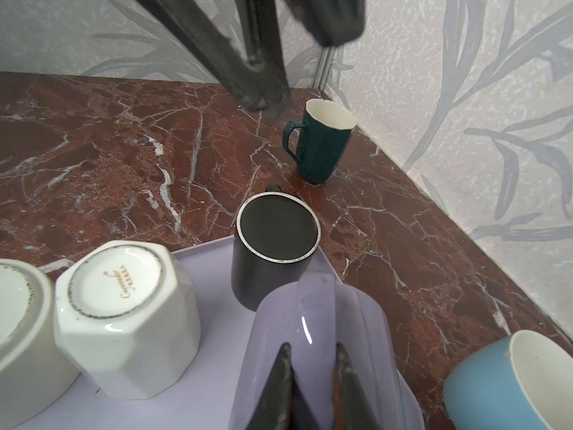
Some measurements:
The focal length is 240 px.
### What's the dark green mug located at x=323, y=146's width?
Width-wise, the dark green mug located at x=323, y=146 comes in at 9.6 centimeters.

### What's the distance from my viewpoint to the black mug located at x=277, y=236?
Measured from the camera, the black mug located at x=277, y=236 is 22.1 centimeters away.

